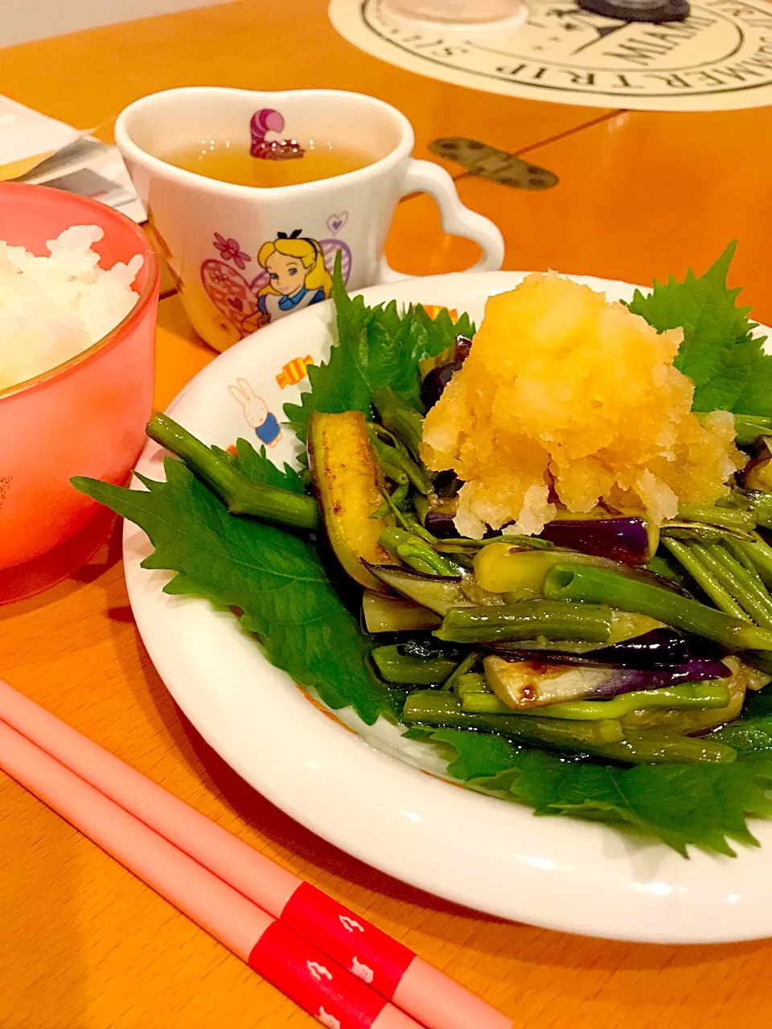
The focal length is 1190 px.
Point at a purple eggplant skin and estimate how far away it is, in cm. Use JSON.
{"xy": [646, 675], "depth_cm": 26.3}
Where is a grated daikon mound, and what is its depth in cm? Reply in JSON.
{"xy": [573, 414], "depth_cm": 27.0}
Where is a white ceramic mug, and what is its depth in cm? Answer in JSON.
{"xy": [279, 216], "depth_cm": 33.3}
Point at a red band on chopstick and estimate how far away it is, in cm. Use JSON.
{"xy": [348, 939], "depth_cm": 23.2}
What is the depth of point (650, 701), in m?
0.26
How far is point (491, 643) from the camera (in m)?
0.27
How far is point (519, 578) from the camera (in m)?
0.27
